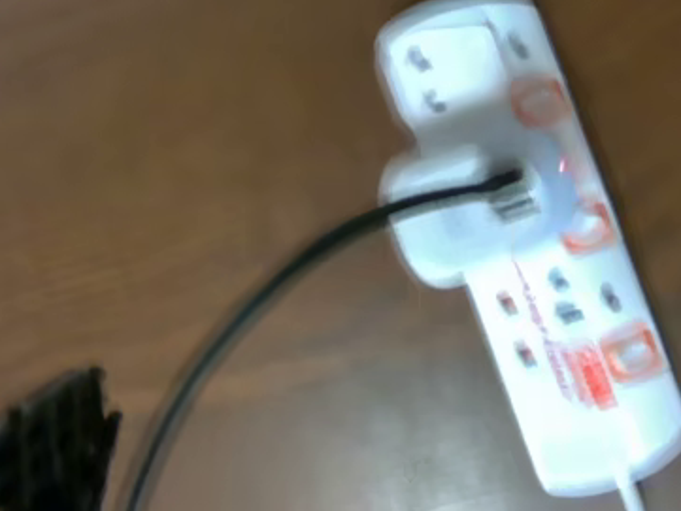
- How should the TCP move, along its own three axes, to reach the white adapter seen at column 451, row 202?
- Right by 2.4 cm, then down by 3.1 cm, then forward by 12.8 cm.
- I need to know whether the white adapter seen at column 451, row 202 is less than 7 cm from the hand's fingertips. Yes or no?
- No
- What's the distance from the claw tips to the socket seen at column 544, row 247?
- Roughly 14.3 cm.
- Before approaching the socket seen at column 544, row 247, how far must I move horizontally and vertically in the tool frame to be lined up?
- Right by 5.8 cm, then down by 4.6 cm.
